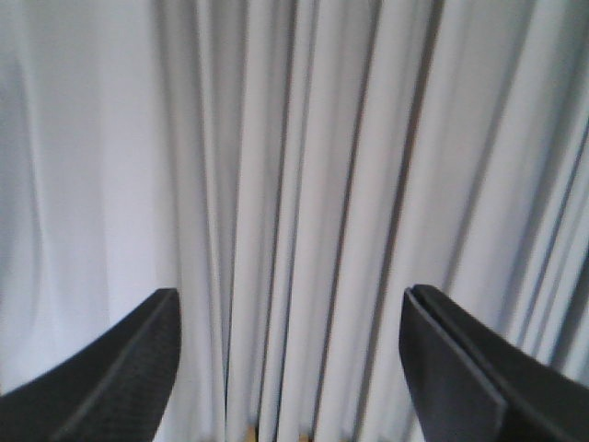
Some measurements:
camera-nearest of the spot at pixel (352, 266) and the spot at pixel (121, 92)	the spot at pixel (121, 92)
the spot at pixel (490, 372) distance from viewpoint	7.8 cm
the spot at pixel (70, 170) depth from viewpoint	89.2 cm
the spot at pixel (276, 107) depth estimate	91.4 cm
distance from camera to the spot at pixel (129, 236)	94.2 cm
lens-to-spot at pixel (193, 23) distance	83.4 cm
